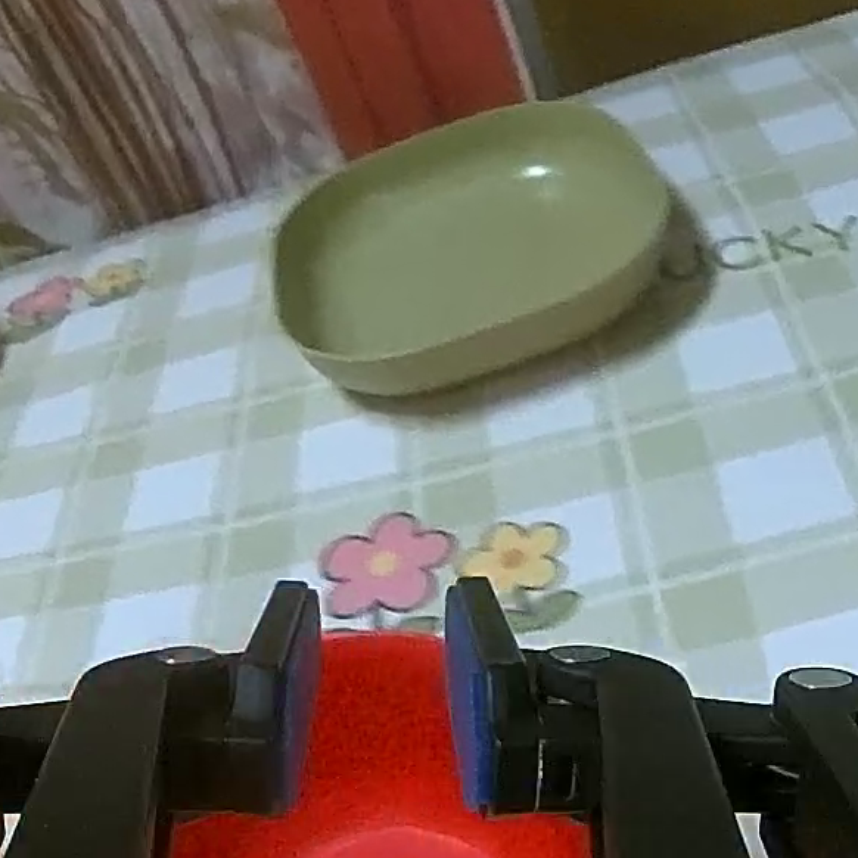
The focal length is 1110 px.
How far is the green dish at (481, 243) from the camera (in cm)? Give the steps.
Actual span ≈ 15.0 cm
Opposite edges: (277, 314), (664, 182)
Span in the image = √((664 − 277)² + (314 − 182)²) = 409 px
Depth = focal length × actual span / span in the image = 1110 × 15.0 / 409 = 40.7 cm
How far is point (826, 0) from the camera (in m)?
0.533
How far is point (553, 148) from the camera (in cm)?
44.9
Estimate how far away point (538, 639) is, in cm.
29.0
